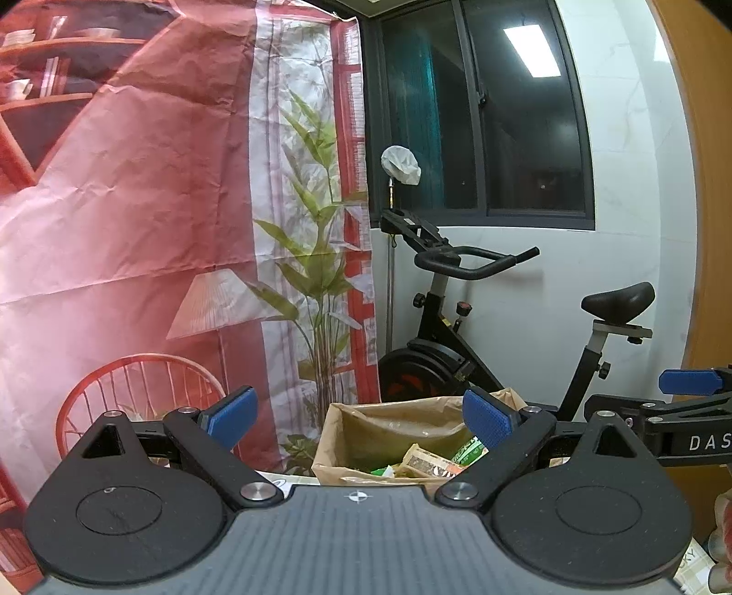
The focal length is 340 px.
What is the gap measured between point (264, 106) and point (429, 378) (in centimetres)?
98.8

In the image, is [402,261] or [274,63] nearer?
[274,63]

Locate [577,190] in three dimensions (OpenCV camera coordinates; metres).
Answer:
(0.834, -0.457, 1.054)

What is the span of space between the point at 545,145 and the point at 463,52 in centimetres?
61.8

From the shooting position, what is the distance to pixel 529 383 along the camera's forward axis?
121.9 centimetres

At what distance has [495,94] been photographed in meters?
1.20

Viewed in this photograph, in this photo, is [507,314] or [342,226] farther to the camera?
[507,314]

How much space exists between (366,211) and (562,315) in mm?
803

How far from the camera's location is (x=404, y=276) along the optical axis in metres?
1.49

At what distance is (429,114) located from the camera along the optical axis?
1438 mm

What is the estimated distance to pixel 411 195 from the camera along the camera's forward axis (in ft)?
5.20

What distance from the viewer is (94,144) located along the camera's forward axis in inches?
15.31

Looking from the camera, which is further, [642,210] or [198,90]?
[642,210]

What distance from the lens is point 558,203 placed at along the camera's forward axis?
112.3 centimetres

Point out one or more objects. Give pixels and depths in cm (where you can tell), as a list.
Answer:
- printed red backdrop (137, 206): 47.9 cm
- wooden panel (705, 182)

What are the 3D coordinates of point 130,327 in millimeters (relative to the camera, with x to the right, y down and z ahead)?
(-400, 29, 502)

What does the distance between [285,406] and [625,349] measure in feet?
3.98

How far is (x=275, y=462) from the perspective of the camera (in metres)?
0.81
